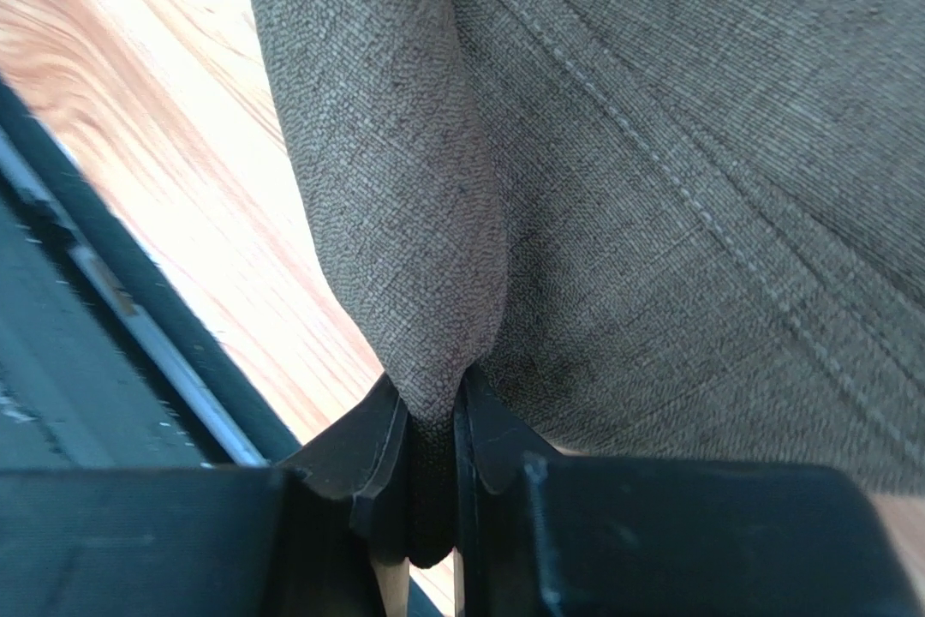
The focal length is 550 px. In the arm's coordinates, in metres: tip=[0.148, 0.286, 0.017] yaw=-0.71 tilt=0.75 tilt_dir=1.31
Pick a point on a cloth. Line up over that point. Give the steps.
Cloth: at (647, 194)
Where the gripper would land: (437, 364)
Error right in the picture: about 0.052 m
Error up in the picture: about 0.047 m
Picture right, in the arm's axes = (cos(yaw), sin(yaw)) = (cos(-0.71), sin(-0.71)) = (0.758, -0.652)
Picture up, in the arm's axes = (-sin(yaw), cos(yaw)) = (0.652, 0.758)
Move = error right * picture right + error up * picture up = 0.052 * (0.758, -0.652) + 0.047 * (0.652, 0.758) = (0.070, 0.002) m
New position = tip + move = (0.148, 0.286) + (0.070, 0.002) = (0.218, 0.288) m
Distance to move = sqrt(0.070^2 + 0.002^2) = 0.070 m
Lined up before the move (within 0.02 m)? 0.070 >= 0.02, so no
